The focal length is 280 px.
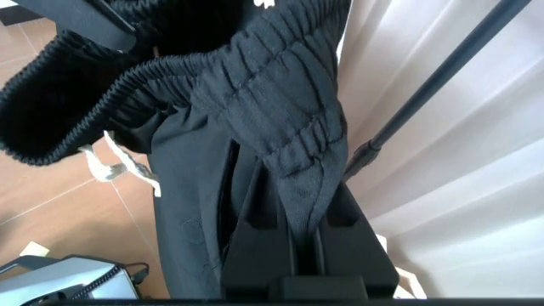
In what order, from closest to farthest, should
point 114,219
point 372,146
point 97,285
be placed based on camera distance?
point 372,146 < point 97,285 < point 114,219

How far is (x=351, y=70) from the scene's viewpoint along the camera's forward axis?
0.920 m

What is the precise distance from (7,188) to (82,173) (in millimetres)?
264

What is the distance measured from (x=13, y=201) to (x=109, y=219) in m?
0.367

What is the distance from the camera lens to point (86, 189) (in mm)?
1148

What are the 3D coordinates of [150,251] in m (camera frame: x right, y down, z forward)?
(-0.483, 0.389, 1.086)

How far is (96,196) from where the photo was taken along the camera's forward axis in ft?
3.755

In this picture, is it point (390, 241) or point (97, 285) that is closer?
point (97, 285)

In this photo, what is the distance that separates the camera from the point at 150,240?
3.617 feet

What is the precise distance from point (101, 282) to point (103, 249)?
1.006ft

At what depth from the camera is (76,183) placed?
45.38 inches

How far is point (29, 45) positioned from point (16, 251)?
1.124 m

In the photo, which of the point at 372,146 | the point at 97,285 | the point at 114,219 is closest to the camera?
the point at 372,146

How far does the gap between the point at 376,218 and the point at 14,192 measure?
1.504 m

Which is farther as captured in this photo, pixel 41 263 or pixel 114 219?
pixel 114 219

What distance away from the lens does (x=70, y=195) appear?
1.120 metres

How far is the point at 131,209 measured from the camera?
1152 millimetres

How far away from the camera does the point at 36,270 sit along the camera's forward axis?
31.14 inches

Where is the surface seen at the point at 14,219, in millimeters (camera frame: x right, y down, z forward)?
(-986, 251, 1028)

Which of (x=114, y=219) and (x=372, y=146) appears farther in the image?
(x=114, y=219)

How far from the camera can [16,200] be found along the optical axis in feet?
3.488

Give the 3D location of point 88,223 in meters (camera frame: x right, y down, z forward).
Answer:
(-0.732, 0.278, 1.085)

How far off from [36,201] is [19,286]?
0.427 metres
